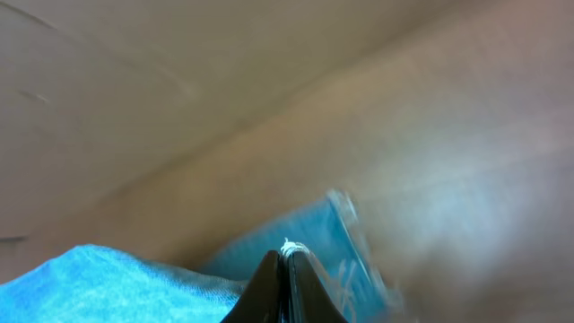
The distance from the camera to the spot at 44,13 is twenty-two centimetres.
The camera's distance to the spot at 309,147 comes out to thirty-seven centimetres.
The Euclidean distance from the spot at 309,147 to the spot at 44,13 measures twenty-eight centimetres.
